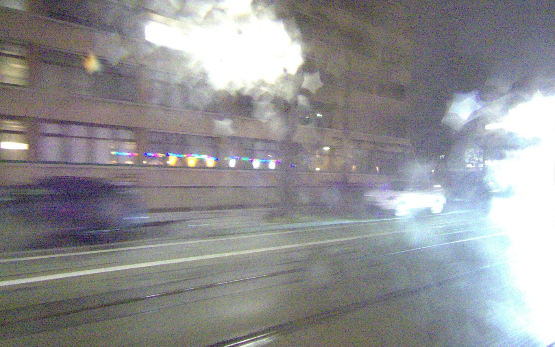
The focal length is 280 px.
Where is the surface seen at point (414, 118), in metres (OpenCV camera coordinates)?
(8.11, -3.33, 17.18)

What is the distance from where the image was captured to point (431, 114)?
16456 mm

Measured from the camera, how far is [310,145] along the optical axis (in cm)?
2792

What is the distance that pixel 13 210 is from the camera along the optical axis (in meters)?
5.95

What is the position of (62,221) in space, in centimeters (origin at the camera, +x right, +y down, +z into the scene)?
(-491, 101, 644)

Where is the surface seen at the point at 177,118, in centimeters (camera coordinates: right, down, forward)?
(-753, -406, 2091)

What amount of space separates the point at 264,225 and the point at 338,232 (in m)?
2.27

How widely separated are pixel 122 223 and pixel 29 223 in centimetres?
177

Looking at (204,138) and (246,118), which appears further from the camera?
(246,118)

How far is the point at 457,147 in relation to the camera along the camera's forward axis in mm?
42145

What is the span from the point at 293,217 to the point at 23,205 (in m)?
7.30

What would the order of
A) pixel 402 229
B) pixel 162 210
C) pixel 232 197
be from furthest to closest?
pixel 232 197
pixel 162 210
pixel 402 229

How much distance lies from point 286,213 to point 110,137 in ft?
49.8

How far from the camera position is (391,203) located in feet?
40.0

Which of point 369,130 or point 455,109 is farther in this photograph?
point 369,130

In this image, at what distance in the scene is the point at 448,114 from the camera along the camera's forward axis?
1589cm

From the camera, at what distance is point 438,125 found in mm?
15680

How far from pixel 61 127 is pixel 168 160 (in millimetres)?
6578

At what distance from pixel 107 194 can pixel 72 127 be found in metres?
14.6

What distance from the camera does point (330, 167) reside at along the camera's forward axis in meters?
28.5

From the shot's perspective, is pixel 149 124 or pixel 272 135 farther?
pixel 272 135

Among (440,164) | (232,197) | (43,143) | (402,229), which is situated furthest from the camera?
(43,143)

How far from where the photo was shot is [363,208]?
534 inches
